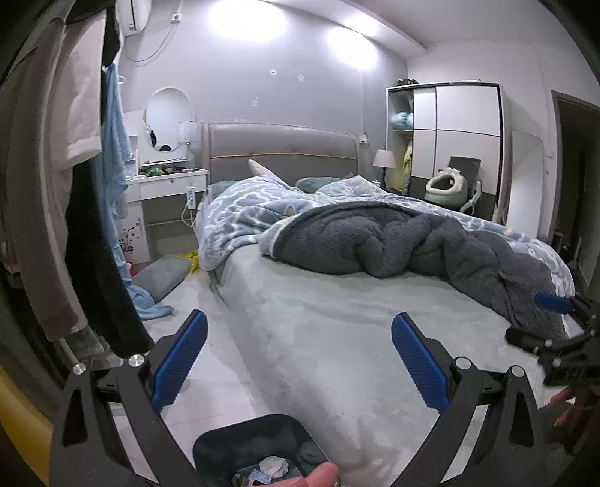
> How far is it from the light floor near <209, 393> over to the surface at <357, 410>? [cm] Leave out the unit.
63
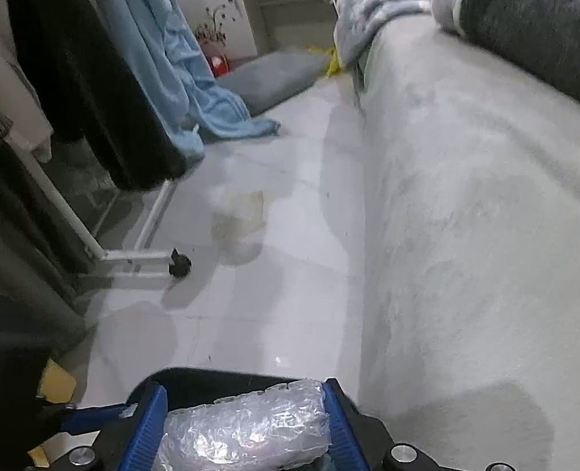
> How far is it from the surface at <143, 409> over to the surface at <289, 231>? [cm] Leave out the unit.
69
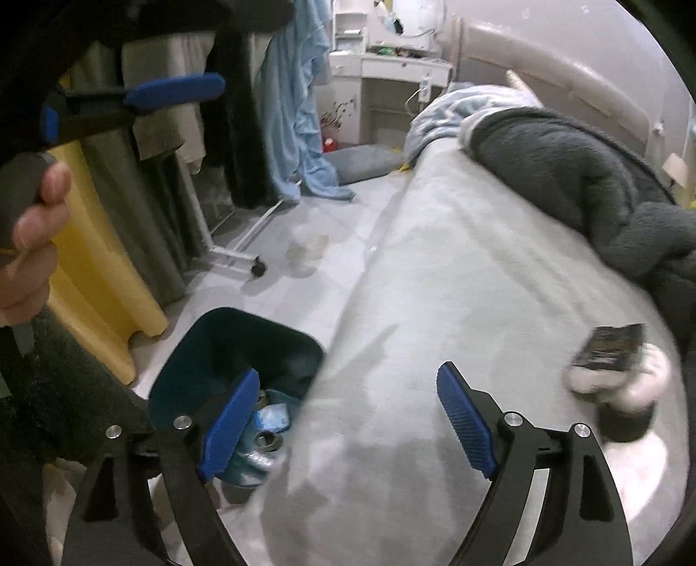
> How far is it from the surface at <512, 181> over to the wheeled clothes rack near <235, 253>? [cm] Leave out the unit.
77
